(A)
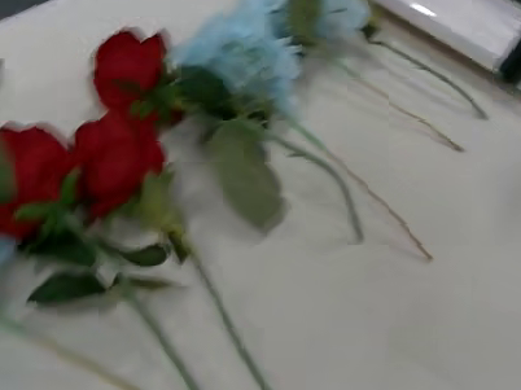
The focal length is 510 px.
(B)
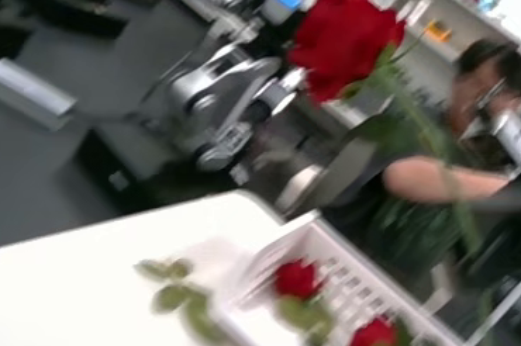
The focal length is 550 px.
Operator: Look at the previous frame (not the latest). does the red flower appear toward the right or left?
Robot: left
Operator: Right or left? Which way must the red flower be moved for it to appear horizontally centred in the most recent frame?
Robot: left
